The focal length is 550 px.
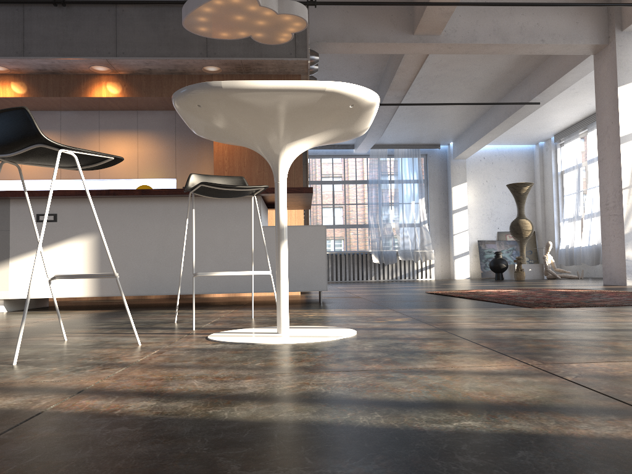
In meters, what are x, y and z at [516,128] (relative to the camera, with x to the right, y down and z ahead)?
(4.66, -3.19, 14.40)

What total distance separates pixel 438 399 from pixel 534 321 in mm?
1707

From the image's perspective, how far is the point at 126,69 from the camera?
6.45 m

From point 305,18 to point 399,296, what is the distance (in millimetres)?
2865

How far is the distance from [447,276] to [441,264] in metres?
0.39

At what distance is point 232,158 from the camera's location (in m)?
6.64

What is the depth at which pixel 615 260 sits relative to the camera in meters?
7.58

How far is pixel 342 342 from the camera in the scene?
1994 millimetres

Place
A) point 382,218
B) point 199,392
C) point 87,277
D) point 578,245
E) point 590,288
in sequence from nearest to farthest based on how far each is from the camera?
point 199,392
point 87,277
point 590,288
point 578,245
point 382,218

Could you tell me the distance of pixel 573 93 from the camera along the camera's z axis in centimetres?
1166

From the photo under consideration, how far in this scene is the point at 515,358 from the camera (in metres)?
1.56

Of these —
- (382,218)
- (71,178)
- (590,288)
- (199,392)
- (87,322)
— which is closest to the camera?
(199,392)

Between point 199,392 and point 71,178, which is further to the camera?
point 71,178

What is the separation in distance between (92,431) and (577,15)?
8.46 meters

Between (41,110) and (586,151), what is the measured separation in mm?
12513

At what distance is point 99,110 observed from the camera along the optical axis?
23.3ft

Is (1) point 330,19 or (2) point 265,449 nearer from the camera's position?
(2) point 265,449

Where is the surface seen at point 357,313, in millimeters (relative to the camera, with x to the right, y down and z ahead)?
(114, 402, 3384)

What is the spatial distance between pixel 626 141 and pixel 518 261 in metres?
5.16

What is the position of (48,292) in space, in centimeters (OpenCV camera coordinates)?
(-234, 35, 439)

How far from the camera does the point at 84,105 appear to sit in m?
6.87

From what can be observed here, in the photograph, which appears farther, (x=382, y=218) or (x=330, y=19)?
(x=382, y=218)

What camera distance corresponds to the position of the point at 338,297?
565 cm
